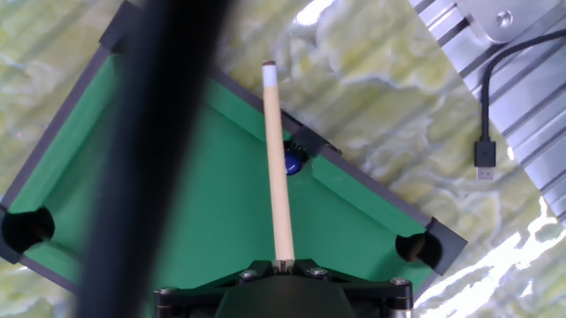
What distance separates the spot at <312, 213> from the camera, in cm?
36.8 cm
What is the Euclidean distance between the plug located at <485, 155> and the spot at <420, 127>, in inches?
2.8 in
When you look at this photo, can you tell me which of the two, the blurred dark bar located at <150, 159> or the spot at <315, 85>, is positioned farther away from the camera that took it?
the spot at <315, 85>
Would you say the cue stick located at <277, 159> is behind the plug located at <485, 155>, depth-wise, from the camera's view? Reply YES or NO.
NO
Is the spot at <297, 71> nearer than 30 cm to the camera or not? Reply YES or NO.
NO
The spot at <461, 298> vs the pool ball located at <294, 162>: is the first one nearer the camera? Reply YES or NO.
NO
